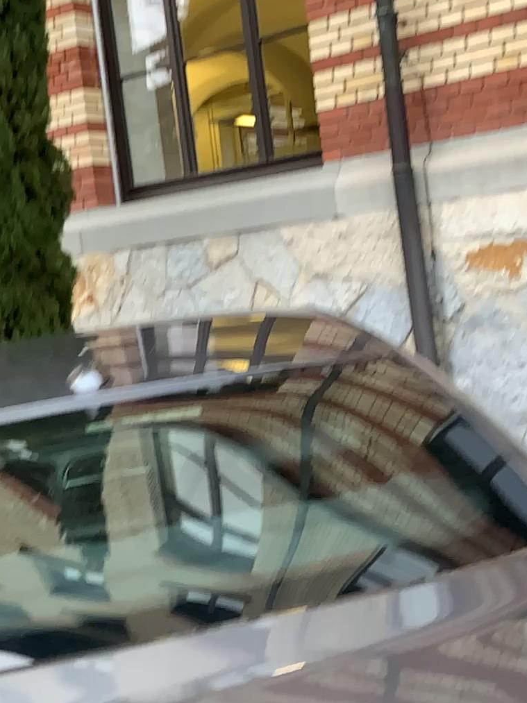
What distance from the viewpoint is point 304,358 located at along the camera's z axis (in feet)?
6.18

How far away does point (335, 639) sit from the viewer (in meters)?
1.22

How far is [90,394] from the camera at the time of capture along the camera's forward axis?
186 cm

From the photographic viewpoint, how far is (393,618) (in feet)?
4.18

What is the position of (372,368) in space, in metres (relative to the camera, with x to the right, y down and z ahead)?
(0.18, 0.03, 1.88)

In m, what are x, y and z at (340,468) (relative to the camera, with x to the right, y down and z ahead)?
(0.12, 0.18, 1.74)

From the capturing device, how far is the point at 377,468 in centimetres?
174

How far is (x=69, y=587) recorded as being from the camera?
1.41 m

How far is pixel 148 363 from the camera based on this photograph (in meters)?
1.89

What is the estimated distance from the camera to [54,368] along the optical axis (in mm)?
1959

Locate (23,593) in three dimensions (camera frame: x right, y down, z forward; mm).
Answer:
(-309, 311, 1431)

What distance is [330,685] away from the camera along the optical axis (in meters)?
1.10
